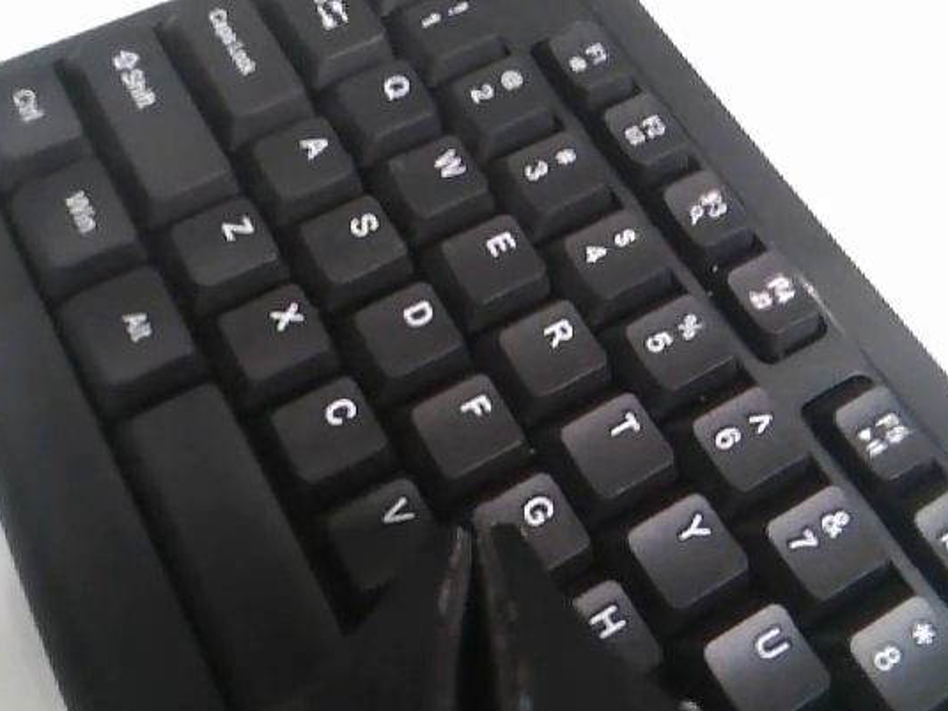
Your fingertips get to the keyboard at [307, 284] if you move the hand 2.7 cm to the left, 3.8 cm up and 4.5 cm forward.
